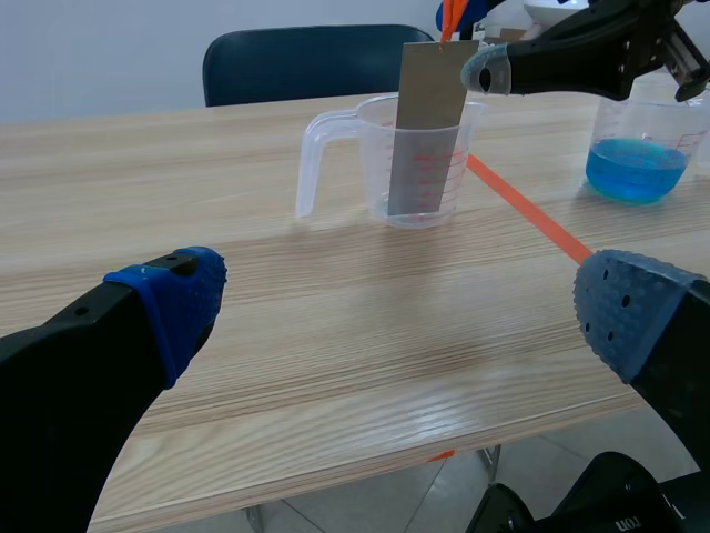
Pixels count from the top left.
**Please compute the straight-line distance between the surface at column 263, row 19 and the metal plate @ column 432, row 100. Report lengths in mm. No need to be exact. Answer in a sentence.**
The distance of the surface at column 263, row 19 from the metal plate @ column 432, row 100 is about 1310 mm.

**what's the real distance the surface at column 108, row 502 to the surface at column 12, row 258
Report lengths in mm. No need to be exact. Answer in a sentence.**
Measured point to point, the surface at column 108, row 502 and the surface at column 12, row 258 are 242 mm apart.

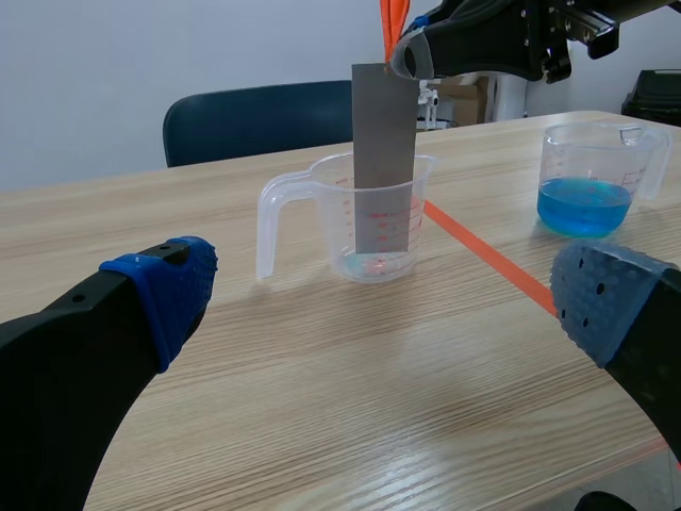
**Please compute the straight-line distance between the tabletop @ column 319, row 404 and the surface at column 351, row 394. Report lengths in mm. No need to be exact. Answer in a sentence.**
The distance of the tabletop @ column 319, row 404 from the surface at column 351, row 394 is about 19 mm.

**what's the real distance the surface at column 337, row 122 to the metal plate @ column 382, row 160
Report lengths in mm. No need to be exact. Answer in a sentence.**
Measured point to point, the surface at column 337, row 122 and the metal plate @ column 382, row 160 are 579 mm apart.

